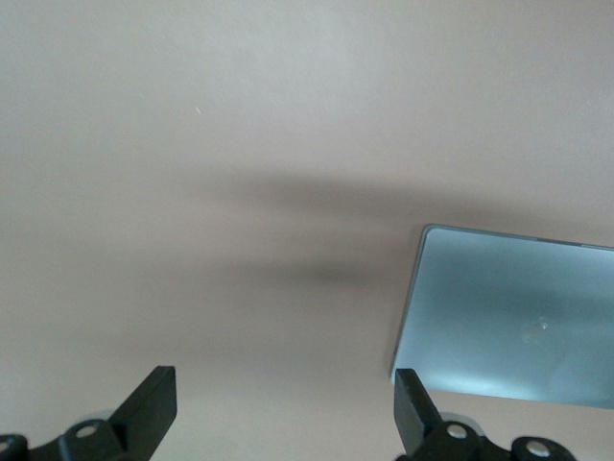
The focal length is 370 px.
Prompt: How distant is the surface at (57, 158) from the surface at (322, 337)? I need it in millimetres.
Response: Approx. 355 millimetres

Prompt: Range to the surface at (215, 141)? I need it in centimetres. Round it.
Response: Approx. 38 centimetres

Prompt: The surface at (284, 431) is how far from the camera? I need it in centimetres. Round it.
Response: Approx. 51 centimetres

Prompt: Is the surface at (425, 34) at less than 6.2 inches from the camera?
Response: No

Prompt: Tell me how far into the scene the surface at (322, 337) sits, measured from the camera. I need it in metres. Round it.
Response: Approx. 0.46 metres

